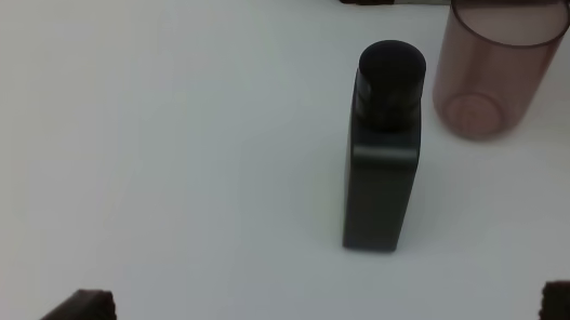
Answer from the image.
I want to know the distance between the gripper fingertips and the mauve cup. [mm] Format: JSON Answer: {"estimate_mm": 319}
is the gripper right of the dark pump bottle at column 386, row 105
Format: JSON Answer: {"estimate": false}
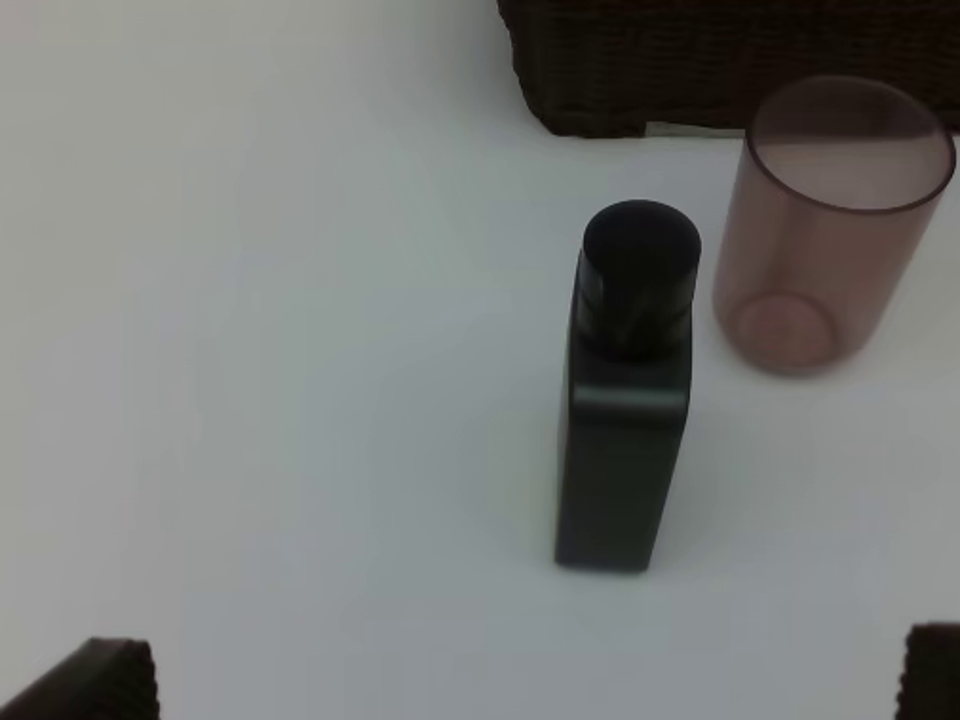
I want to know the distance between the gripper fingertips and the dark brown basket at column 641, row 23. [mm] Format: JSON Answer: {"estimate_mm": 367}
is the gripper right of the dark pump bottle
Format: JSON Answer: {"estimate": false}
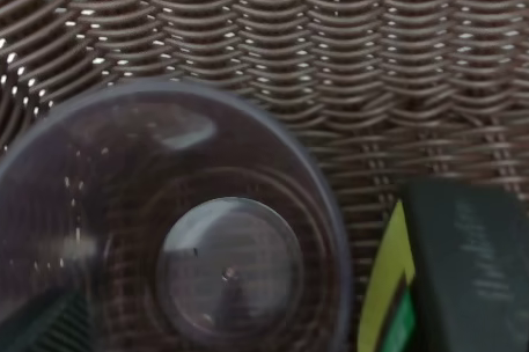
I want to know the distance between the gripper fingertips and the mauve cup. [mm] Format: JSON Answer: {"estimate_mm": 105}
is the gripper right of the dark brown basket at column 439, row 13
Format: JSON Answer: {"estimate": false}
